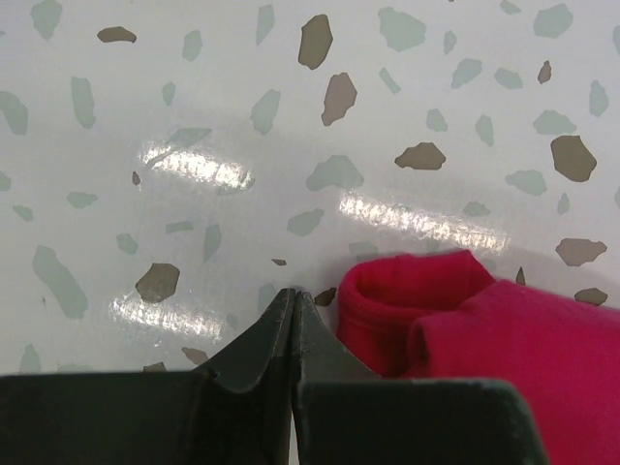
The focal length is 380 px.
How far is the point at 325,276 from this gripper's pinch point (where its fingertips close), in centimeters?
1.5

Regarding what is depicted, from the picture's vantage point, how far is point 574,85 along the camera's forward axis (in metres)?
0.15

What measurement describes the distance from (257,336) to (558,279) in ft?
0.43

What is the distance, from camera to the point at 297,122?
14.6 cm

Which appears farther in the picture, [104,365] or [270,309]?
[104,365]

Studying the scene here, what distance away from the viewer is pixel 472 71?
5.78 inches

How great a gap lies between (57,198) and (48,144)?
0.02 metres

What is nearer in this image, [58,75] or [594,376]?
[594,376]

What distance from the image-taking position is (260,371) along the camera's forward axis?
0.240ft

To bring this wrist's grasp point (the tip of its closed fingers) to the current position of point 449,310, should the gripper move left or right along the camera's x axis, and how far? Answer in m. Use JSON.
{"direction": "right", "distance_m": 0.059}

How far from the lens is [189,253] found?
150mm

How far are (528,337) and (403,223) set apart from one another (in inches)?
2.43

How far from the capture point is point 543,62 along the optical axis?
14.7cm

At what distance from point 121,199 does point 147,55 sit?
0.06 meters

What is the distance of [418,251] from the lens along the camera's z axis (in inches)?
6.00

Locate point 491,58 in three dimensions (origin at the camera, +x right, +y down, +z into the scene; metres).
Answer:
(0.069, -0.069, 0.147)

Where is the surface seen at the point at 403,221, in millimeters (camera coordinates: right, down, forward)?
(35, -6, 151)

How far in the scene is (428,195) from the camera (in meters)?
0.15

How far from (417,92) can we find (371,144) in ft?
0.09

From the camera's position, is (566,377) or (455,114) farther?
(455,114)

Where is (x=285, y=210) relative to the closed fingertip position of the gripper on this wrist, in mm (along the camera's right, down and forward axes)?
(-4, -34, 1)

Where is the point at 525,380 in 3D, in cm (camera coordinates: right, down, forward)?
(5.8, 4.0, 10.4)

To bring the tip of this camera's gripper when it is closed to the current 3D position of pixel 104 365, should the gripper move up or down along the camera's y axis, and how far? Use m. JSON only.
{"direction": "down", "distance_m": 0.029}

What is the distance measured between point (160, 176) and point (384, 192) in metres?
0.09

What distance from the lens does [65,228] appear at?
147 millimetres
